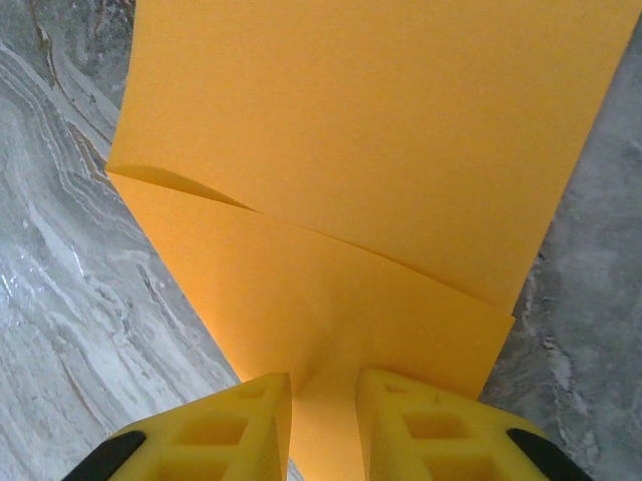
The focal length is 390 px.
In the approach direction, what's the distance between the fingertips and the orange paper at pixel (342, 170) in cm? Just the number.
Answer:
1.2
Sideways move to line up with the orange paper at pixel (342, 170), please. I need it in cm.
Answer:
right by 0.3
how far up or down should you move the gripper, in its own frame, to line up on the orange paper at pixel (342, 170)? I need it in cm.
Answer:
up by 5.0
